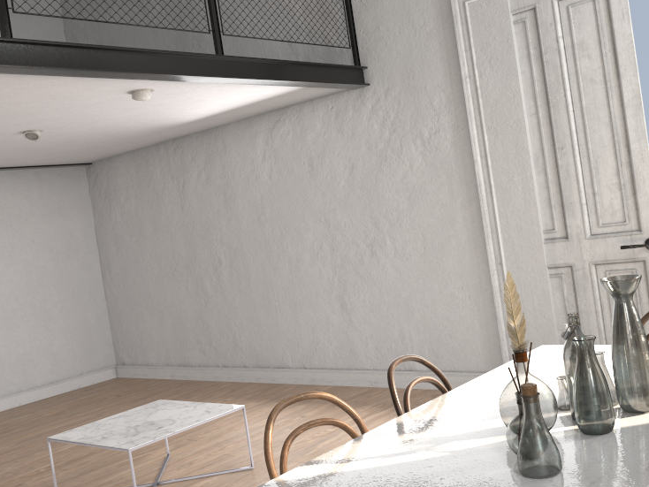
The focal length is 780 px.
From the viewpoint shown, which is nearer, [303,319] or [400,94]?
[400,94]

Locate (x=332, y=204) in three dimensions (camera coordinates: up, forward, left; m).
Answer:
(0.33, 6.63, -0.07)

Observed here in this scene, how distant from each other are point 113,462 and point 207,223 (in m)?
2.87

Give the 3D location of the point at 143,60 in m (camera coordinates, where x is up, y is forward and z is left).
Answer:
(1.09, 4.64, 1.07)

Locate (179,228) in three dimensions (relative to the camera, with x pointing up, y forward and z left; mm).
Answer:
(154, 8003, 1485)

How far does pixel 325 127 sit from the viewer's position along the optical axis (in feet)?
21.6

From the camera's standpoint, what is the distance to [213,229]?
25.1ft

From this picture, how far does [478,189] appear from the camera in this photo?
18.6ft

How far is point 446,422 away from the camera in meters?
2.40

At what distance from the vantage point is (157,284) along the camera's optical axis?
8.35 m

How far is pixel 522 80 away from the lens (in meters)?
5.44

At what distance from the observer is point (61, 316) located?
858 centimetres

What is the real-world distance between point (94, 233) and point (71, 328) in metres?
1.11

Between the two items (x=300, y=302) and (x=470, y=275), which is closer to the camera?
(x=470, y=275)

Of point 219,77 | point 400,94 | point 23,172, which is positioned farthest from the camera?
point 23,172

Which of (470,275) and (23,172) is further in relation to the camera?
(23,172)

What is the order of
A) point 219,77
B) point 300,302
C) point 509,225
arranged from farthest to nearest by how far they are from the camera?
1. point 300,302
2. point 509,225
3. point 219,77

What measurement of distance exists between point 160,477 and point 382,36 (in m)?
3.61

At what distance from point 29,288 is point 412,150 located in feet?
15.1

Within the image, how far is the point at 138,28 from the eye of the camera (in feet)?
26.4

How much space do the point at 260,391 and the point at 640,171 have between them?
12.4 ft

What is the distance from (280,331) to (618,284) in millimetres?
5231

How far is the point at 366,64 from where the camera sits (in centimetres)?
623
